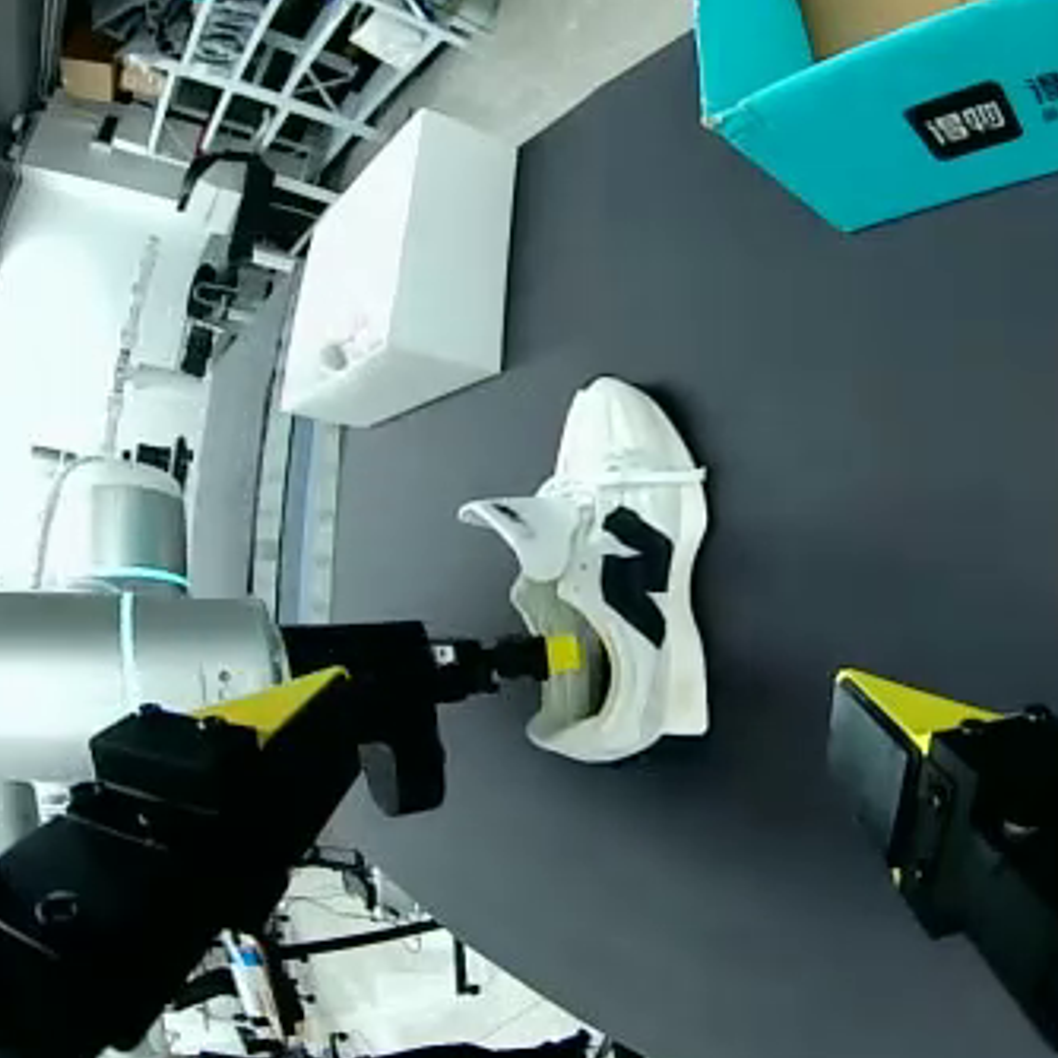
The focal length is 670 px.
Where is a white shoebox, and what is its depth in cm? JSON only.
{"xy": [403, 280], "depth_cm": 64.3}
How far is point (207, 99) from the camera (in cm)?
398.7
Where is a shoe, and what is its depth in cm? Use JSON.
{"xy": [606, 533], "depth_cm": 44.9}
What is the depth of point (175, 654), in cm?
25.0
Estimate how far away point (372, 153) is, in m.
3.770
